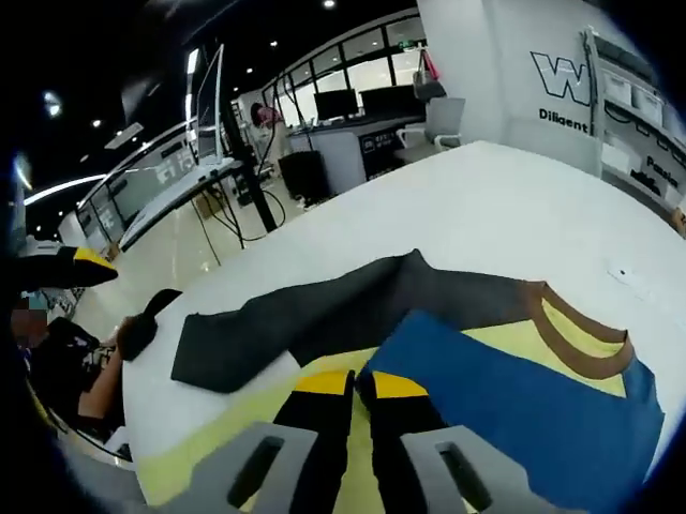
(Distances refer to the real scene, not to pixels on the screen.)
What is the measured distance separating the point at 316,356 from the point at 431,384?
0.087 m

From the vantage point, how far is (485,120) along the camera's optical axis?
1.566 meters

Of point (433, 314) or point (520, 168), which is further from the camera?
point (520, 168)

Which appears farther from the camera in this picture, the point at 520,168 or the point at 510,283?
the point at 520,168

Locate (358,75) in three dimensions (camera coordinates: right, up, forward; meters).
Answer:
(0.064, 3.268, 2.793)

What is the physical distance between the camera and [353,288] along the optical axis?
198 mm

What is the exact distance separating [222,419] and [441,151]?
70.29 inches

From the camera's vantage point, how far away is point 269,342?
0.175m

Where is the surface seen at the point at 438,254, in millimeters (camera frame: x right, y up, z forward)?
(91, 15, 233)

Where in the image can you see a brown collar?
(583, 332)

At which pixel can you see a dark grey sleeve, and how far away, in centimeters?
(323,312), 18.6 centimeters

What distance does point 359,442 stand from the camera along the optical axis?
0.107 metres

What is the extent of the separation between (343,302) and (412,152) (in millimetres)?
1891

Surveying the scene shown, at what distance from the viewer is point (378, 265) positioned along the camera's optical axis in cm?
21.4

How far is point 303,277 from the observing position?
0.244 metres

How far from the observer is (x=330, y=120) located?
2239 millimetres

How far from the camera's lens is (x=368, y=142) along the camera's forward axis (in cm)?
173.0

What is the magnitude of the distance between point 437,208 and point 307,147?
7.462 feet

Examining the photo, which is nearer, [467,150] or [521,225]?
[521,225]
